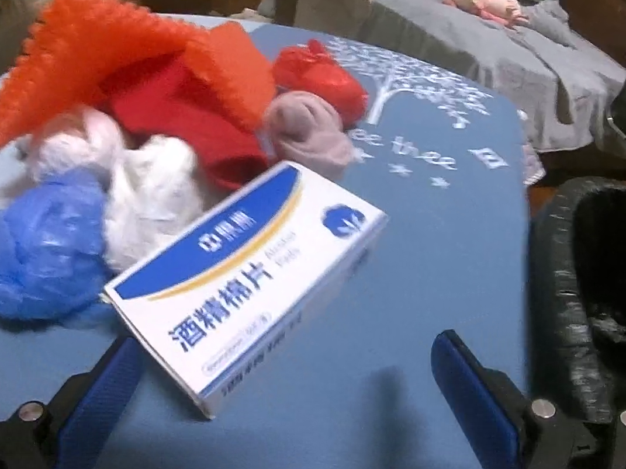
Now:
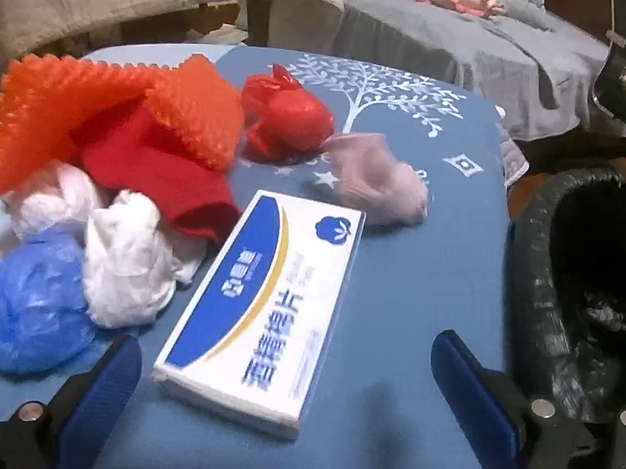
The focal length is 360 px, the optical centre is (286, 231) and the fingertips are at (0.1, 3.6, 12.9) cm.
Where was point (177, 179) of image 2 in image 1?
[212, 131]
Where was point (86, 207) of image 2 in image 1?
[111, 153]
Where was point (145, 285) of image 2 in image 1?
[170, 231]
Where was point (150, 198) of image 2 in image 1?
[187, 142]
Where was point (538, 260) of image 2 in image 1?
[560, 252]
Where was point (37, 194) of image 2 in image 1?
[60, 134]
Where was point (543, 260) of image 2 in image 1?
[565, 252]
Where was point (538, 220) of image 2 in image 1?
[560, 216]
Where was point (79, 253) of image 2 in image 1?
[101, 195]
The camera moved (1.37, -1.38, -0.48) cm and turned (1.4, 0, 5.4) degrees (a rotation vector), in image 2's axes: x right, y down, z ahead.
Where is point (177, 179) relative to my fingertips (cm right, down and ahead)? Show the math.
In image 1: (212, 131)
Lens distortion: small
Corrected for the turn = (212, 131) rotated by (-1.4, 0, -5.4) degrees = (204, 148)
Parallax in y = 148 - 179 = -31 px
Pixels from centre = 148 - 231 = -83 px
Depth = (focal length * move down - pixels from centre * move ahead) / parallax = (360 * (-1.38) - (-83) * (-0.48)) / (-31) = (-496.8 - 39.84) / (-31) = -536.64 / (-31) = 17.3 cm
Right of the camera ~ -5.5 cm
Down from the camera ~ -2.6 cm
Offset = (right, down, depth) - fingertips = (-5.5, -2.6, 17.3) - (0.1, 3.6, 12.9) = (-5.6, -6.2, 4.4) cm
Between the fingers? no
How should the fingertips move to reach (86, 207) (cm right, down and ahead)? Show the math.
In image 1: (111, 153)
Lens distortion: too large to triangulate
Estimated depth ~ 16.2 cm
Right of the camera ~ -10.2 cm
Down from the camera ~ -1.2 cm
Offset = (right, down, depth) - fingertips = (-10.2, -1.2, 16.2) - (0.1, 3.6, 12.9) = (-10.3, -4.8, 3.3) cm
Between the fingers? no
